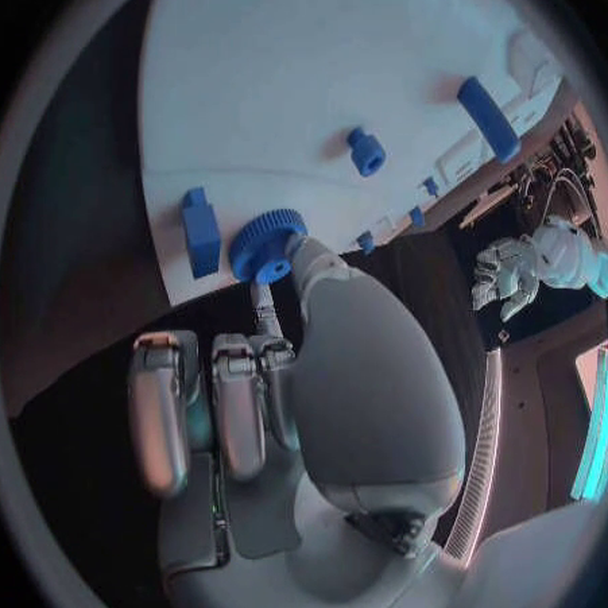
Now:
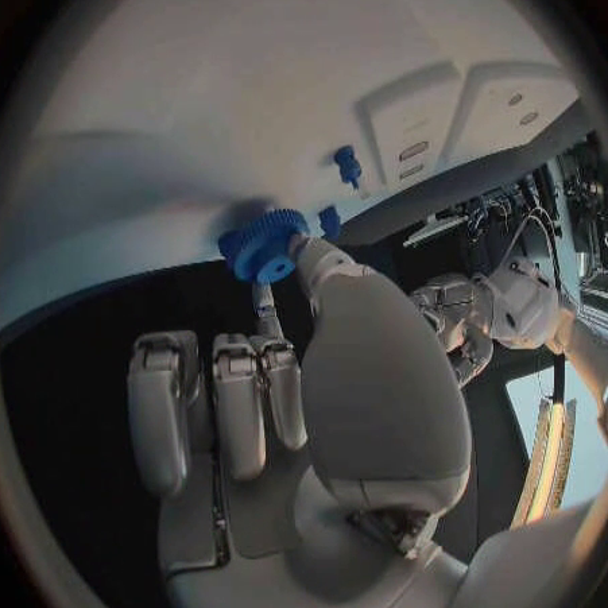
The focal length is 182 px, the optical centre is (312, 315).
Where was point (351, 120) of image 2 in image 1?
[434, 166]
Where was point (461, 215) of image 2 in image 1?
[511, 183]
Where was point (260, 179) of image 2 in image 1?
[392, 199]
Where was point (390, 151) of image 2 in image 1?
[451, 173]
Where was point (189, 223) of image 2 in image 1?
[354, 224]
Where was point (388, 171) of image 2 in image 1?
[450, 181]
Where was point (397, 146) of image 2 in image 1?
[454, 169]
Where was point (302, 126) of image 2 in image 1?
[416, 174]
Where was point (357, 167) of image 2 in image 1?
[437, 186]
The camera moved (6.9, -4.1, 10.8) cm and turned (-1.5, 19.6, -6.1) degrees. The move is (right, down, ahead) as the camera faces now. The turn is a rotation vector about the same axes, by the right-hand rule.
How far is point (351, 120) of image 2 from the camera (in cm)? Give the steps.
In image 1: (434, 166)
Lens distortion: too large to triangulate
Estimated depth: about 7.3 cm
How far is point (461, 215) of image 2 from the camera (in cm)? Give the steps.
In image 1: (511, 183)
Lens distortion: too large to triangulate
Estimated depth: about 105.5 cm
